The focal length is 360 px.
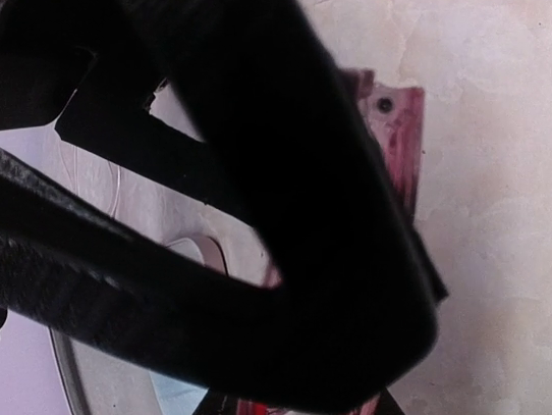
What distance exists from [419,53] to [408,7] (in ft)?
0.065

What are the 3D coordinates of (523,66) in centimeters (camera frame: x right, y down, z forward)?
(7.7, -4.4, 8.8)

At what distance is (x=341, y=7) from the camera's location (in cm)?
13.3

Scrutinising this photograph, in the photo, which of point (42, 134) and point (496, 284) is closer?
point (496, 284)

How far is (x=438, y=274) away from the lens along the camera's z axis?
11.1cm

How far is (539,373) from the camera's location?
0.278 feet

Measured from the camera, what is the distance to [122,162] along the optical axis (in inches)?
3.25

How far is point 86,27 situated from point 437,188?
0.364 ft

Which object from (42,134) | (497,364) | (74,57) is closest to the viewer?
(74,57)

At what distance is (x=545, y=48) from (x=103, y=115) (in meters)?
0.128

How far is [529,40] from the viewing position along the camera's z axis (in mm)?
85

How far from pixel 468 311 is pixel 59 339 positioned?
217 mm

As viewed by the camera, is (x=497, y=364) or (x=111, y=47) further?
(x=497, y=364)

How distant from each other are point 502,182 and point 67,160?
1.534 ft

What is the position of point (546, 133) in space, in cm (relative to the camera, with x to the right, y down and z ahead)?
(8.1, -2.2, 8.5)

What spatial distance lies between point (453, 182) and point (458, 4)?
0.063 m

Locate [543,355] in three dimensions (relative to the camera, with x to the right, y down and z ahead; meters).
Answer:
(0.083, 0.047, 0.085)

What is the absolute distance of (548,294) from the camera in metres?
0.085

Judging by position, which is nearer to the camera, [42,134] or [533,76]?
[533,76]

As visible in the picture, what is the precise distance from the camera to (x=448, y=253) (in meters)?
0.109

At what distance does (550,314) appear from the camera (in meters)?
0.084

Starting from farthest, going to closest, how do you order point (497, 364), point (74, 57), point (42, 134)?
point (42, 134) > point (497, 364) > point (74, 57)

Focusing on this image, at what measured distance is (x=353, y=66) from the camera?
0.131 m
